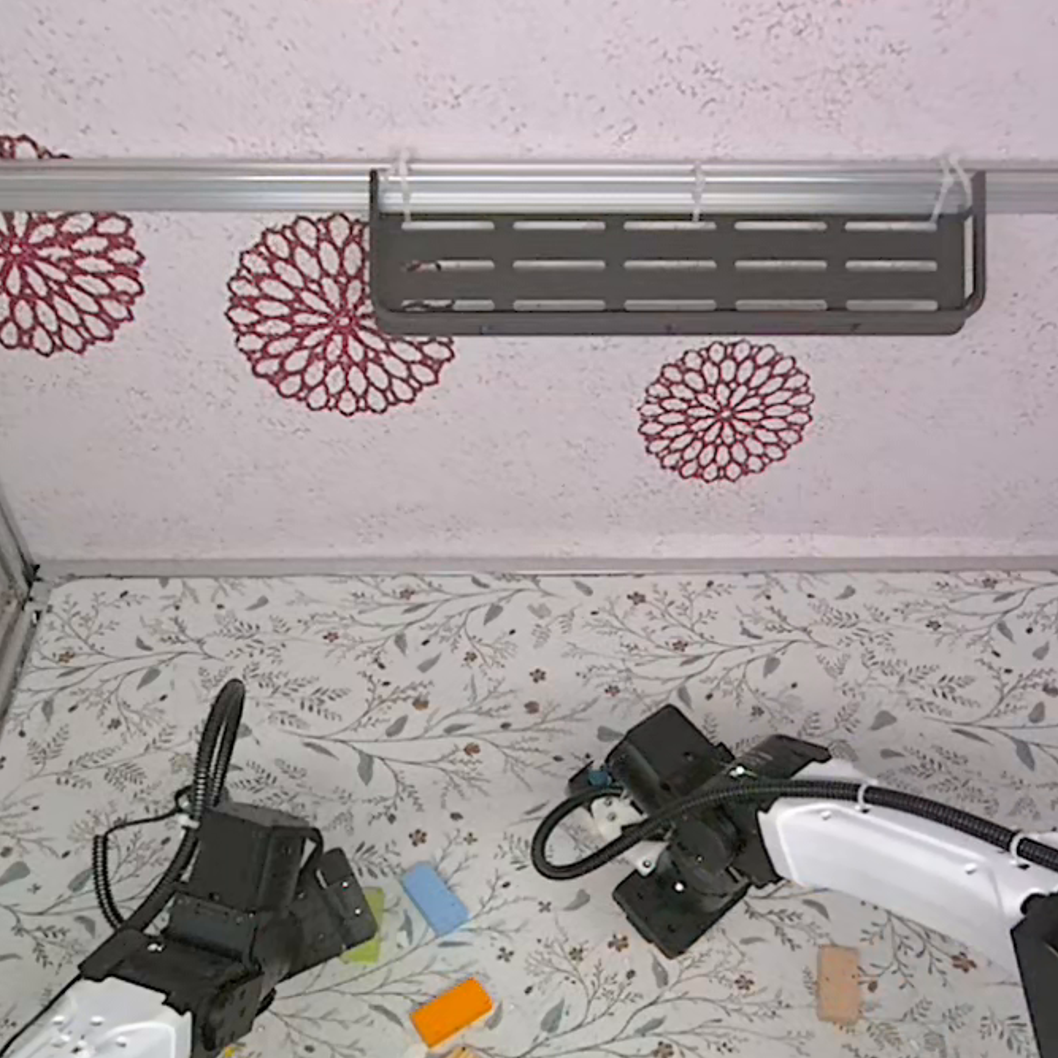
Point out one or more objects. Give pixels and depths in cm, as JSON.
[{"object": "orange wood block", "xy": [438, 1019], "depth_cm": 92.6}, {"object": "long natural wood block", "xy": [838, 965], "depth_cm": 94.8}, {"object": "blue wood block", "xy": [440, 903], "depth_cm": 98.3}]
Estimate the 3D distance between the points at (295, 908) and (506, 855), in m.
0.259
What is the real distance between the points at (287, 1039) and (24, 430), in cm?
64.3
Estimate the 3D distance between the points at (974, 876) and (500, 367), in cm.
71.2
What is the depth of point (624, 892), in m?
0.843
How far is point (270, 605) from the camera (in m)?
1.213
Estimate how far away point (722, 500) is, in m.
1.232
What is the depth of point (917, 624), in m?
1.193
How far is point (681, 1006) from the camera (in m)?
0.933
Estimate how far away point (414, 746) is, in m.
1.101
